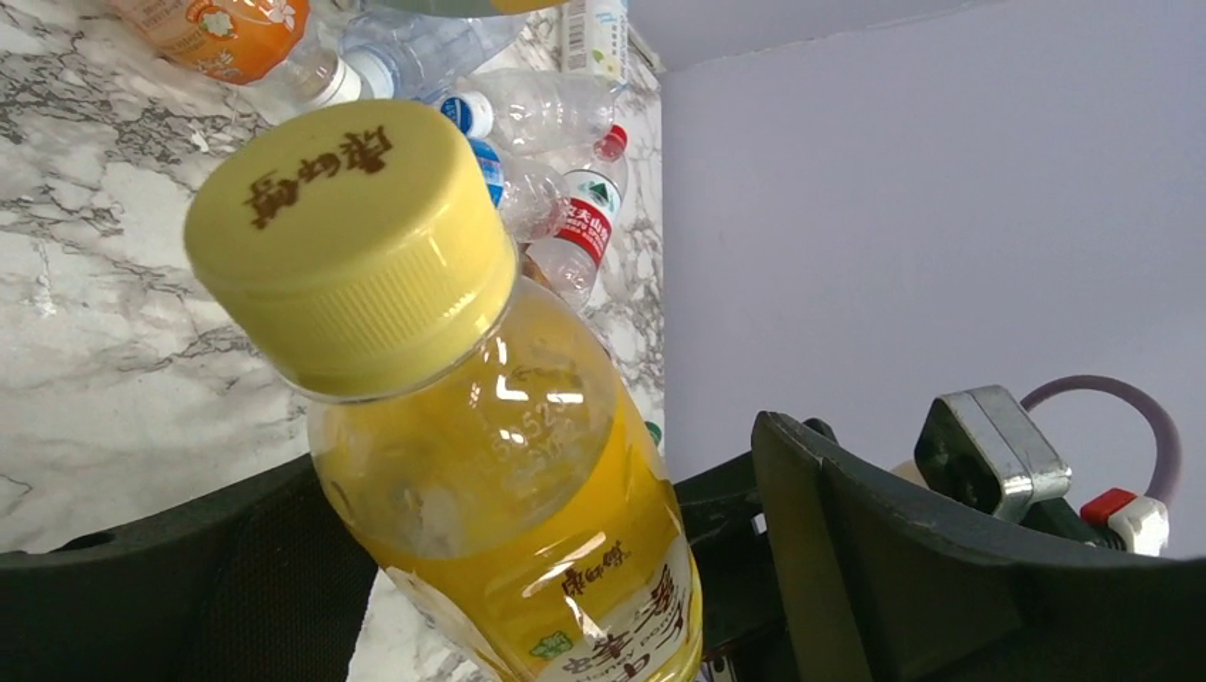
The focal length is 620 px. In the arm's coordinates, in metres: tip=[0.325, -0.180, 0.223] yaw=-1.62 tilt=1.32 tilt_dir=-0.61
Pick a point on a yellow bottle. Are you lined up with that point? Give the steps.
Yellow bottle: pixel (499, 493)
Where the gripper would land if it went straight down: (90, 419)
Gap right in the picture ≈ -0.063 m (as if seen from straight overhead; perspective puts the point's pixel right of the landing spot)
Gap up in the picture ≈ -0.007 m
Picture right, in the arm's axes = (cos(yaw), sin(yaw)) = (cos(-1.62), sin(-1.62)) = (-0.049, -0.999)
Picture up, in the arm's axes = (-sin(yaw), cos(yaw)) = (0.999, -0.049)
Move = gap right · picture right + gap up · picture up = -0.063 · (-0.049, -0.999) + (-0.007) · (0.999, -0.049) = (-0.004, 0.063) m
New position = tip + move = (0.325, -0.180) + (-0.004, 0.063) = (0.321, -0.117) m
Length of the move = √((-0.004)² + 0.063²) = 0.063 m
Lined up (within 0.02 m)? 0.063 ≥ 0.02, so no
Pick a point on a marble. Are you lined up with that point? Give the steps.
Marble: pixel (148, 411)
Where the gripper would land if it went straight down: (90, 419)
Gap right in the picture ≈ 0.021 m
Gap up in the picture ≈ 0.003 m
Picture right, in the arm's axes = (cos(yaw), sin(yaw)) = (cos(-1.62), sin(-1.62)) = (-0.049, -0.999)
Picture up, in the arm's axes = (-sin(yaw), cos(yaw)) = (0.999, -0.049)
Move = gap right · picture right + gap up · picture up = 0.021 · (-0.049, -0.999) + 0.003 · (0.999, -0.049) = (0.002, -0.021) m
New position = tip + move = (0.325, -0.180) + (0.002, -0.021) = (0.327, -0.201) m
Length of the move = √(0.002² + (-0.021)²) = 0.021 m
Lined up (within 0.02 m)? 0.021 ≥ 0.02, so no
